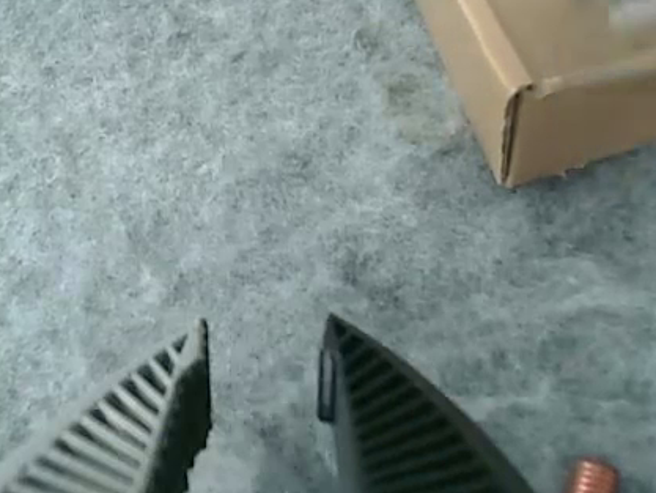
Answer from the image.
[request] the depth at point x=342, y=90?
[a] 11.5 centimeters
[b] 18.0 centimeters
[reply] [b]
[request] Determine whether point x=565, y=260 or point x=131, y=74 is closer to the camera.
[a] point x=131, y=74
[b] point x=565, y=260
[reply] [b]
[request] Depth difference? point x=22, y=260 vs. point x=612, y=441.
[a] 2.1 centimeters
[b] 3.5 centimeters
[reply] [b]
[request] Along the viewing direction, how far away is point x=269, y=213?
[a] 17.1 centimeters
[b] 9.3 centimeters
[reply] [a]
